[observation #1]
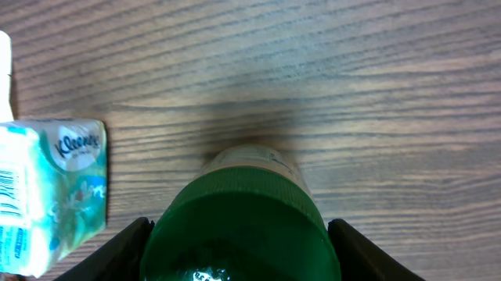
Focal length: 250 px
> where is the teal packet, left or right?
left
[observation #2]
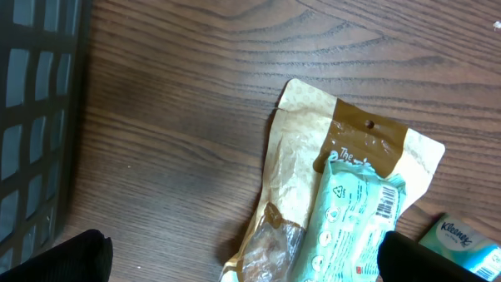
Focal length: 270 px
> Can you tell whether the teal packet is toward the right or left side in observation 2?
right
